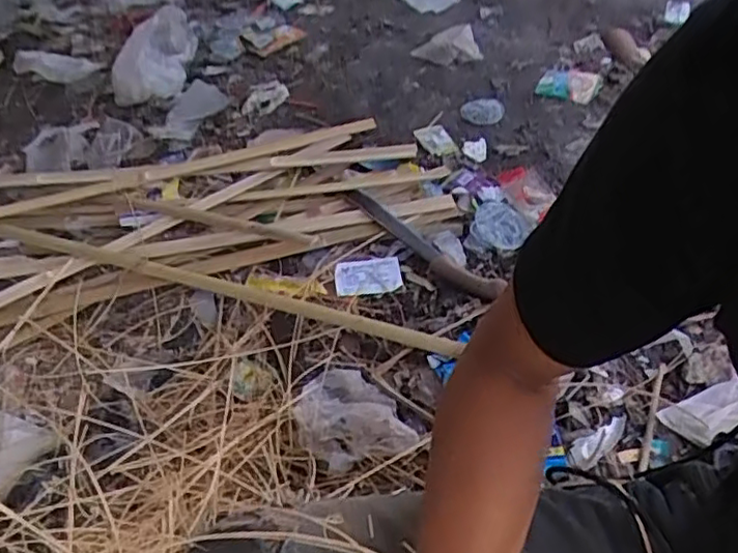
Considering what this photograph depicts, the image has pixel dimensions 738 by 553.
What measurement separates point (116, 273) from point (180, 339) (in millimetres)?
182

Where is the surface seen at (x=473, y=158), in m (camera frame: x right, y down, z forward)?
(0.198, -0.224, 1.251)

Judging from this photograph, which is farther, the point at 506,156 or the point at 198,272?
the point at 506,156

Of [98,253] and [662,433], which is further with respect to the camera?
[98,253]

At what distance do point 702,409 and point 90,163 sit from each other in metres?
1.14

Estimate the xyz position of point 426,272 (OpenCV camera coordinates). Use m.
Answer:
(0.092, -0.006, 1.047)

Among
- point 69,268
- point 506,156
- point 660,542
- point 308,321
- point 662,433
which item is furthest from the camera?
point 506,156

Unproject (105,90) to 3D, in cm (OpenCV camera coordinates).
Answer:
(-56.5, -39.8, 140.7)

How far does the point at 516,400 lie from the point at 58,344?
31.33 inches

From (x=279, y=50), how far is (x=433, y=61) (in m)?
0.37

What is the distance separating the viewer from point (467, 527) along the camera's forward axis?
0.41m

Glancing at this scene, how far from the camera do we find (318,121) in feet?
4.42

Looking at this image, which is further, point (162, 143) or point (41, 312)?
point (162, 143)

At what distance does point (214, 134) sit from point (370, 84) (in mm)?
357

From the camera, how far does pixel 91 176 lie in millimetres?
1252

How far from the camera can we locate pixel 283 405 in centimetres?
87.1

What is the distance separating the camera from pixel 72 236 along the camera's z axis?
3.840 feet

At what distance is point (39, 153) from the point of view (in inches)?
51.07

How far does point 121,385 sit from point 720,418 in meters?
0.79

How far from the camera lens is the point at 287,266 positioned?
3.559 ft

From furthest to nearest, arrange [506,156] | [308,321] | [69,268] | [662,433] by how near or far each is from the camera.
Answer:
[506,156]
[69,268]
[308,321]
[662,433]

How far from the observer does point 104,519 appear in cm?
68.8

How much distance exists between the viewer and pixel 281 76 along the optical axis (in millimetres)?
1507
